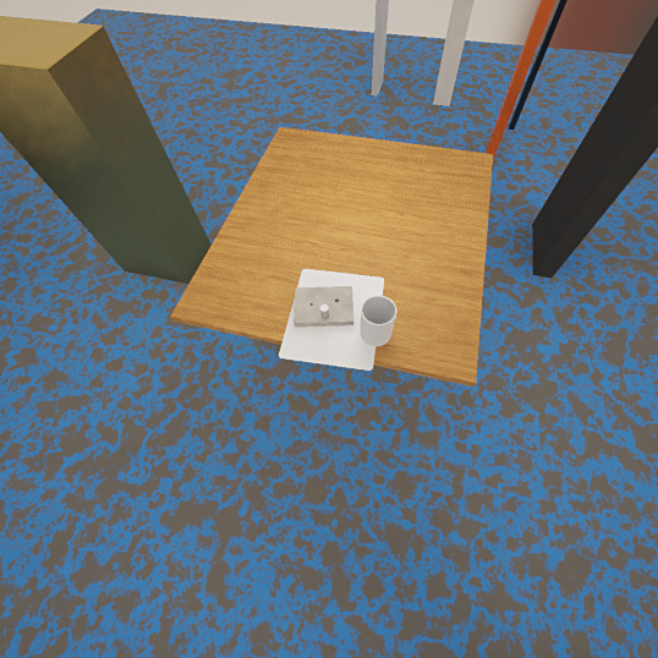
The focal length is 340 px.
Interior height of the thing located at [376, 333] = 4.9 inches
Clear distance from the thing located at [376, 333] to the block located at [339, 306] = 1.0 inches
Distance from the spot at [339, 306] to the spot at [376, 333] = 7.2 inches
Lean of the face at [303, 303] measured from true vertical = 89 deg
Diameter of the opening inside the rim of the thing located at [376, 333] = 3.7 inches
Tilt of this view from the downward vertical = 31 deg
